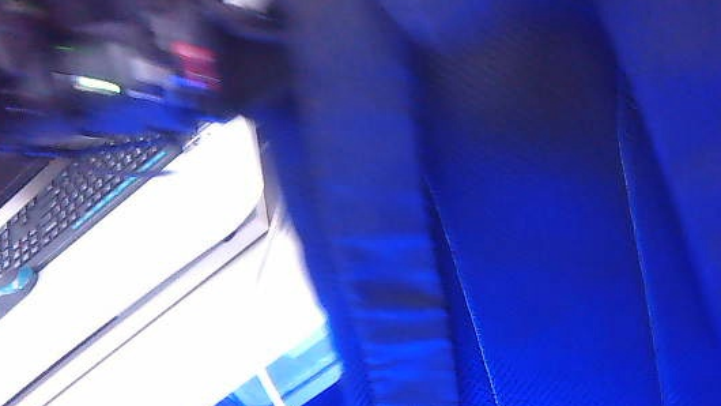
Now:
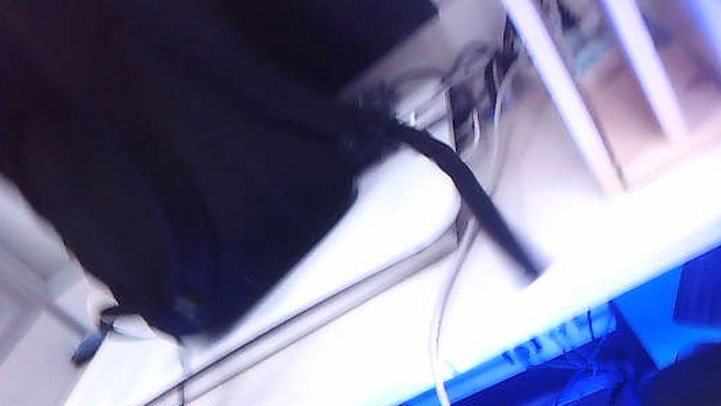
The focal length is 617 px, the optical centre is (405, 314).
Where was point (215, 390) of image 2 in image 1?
out of view
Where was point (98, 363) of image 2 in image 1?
out of view
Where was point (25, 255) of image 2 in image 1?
out of view
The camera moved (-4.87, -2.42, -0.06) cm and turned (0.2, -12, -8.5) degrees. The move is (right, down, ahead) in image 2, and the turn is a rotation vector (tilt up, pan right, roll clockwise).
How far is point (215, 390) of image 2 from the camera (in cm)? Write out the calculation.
Match in image 1: out of view, so can't triangulate
Estimated depth ≈ 82.3 cm
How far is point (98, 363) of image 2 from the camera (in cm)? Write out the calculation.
Match in image 1: out of view, so can't triangulate
Estimated depth ≈ 105.3 cm
